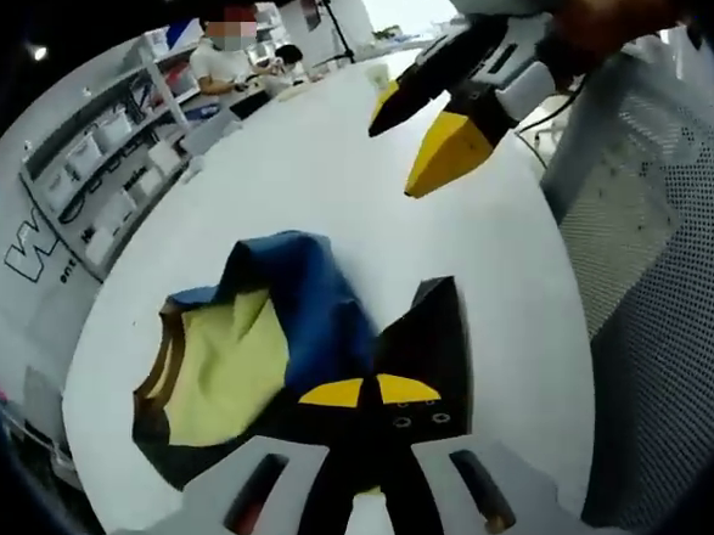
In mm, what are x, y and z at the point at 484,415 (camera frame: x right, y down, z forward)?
(74, 89, 122)

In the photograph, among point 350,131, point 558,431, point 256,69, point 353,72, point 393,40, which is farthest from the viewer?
point 393,40

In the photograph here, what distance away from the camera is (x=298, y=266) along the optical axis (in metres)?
0.164

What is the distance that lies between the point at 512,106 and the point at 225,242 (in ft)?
1.230

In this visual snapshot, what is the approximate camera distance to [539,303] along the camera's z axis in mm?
148

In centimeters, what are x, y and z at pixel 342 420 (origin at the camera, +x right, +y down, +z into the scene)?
(-0.5, 4.9, 7.3)

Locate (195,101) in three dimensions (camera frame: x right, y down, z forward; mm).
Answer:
(-2163, -2137, 2368)

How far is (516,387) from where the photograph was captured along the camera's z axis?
124 mm

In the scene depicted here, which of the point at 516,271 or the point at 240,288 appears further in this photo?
the point at 240,288

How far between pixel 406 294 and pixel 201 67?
1.835 m

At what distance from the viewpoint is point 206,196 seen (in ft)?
1.765

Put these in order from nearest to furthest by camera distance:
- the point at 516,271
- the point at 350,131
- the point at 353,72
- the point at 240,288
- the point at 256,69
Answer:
the point at 516,271, the point at 240,288, the point at 350,131, the point at 353,72, the point at 256,69

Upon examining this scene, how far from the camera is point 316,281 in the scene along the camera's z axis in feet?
0.524

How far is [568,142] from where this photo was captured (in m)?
0.162

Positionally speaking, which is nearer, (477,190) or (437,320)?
(437,320)

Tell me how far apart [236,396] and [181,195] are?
2.661 feet

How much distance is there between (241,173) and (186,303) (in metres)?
0.398

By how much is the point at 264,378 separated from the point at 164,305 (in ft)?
0.716

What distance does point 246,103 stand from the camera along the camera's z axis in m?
1.370

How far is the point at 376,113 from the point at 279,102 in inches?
52.98

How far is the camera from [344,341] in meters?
0.144

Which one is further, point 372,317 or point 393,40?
point 393,40

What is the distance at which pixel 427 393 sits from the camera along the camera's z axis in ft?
0.279
